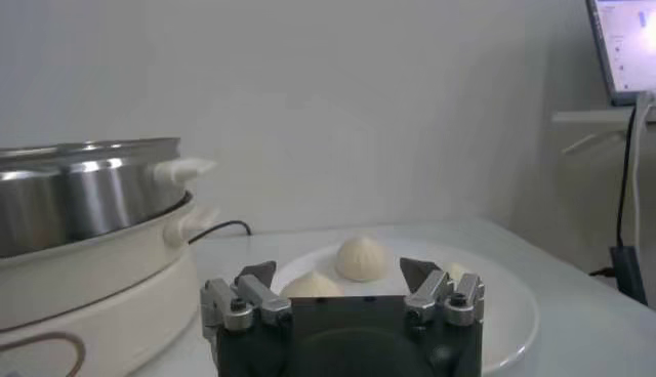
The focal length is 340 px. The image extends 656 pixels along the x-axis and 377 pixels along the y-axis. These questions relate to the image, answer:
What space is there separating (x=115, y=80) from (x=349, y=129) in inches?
17.54

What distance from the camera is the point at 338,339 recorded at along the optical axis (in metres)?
0.13

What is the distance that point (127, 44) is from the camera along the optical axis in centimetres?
60.4

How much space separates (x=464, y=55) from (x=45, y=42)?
0.78 meters

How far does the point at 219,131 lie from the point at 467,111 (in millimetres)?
506

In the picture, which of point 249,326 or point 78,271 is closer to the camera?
point 249,326

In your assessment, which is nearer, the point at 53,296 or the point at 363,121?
the point at 53,296

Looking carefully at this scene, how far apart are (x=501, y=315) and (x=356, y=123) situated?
0.43 metres

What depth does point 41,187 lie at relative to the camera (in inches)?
9.45

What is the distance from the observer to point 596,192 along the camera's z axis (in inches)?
30.68

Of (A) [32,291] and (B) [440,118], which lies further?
(B) [440,118]

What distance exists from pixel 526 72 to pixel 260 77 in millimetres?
547

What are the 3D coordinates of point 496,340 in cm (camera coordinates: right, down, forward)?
(16.7, 14.7, 33.7)

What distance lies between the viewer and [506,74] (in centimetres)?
69.7

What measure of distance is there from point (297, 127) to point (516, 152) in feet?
1.56

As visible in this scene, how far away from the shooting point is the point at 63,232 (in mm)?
250

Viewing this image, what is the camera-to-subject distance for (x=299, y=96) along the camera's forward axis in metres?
0.66

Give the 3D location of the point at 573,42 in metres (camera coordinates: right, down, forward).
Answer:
(0.509, -0.319, 0.700)

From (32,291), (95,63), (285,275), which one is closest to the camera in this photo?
(32,291)

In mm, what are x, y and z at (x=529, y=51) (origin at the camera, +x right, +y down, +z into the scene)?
(412, -296, 692)

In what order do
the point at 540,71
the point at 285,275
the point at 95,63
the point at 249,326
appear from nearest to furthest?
the point at 249,326, the point at 285,275, the point at 95,63, the point at 540,71

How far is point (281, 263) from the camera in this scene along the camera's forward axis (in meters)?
0.57

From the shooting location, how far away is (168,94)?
2.066 ft
